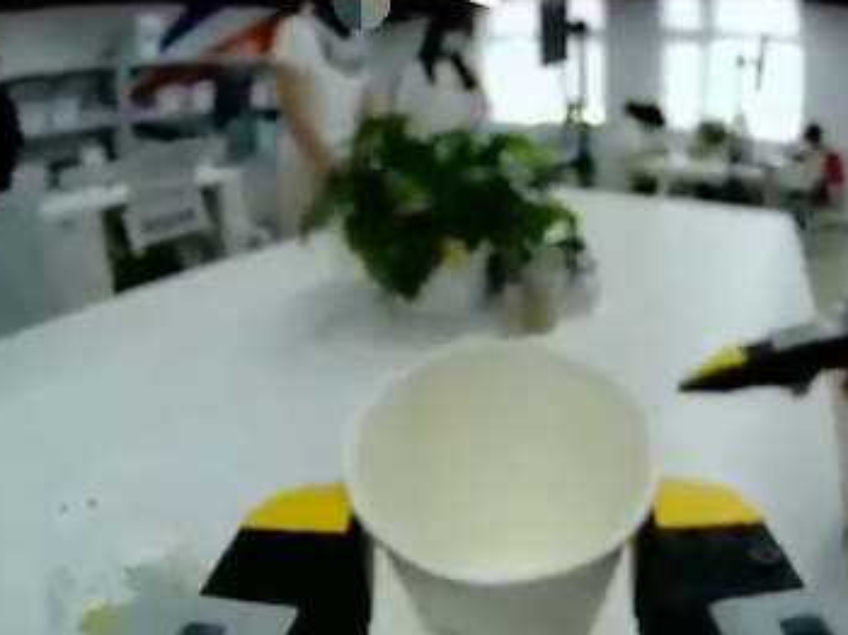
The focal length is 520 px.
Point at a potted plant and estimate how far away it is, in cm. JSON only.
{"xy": [461, 207], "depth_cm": 67.7}
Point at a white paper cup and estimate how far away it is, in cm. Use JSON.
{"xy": [497, 466], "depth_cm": 11.2}
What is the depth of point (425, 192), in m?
0.646
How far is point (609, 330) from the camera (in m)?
0.742
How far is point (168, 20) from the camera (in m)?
4.207
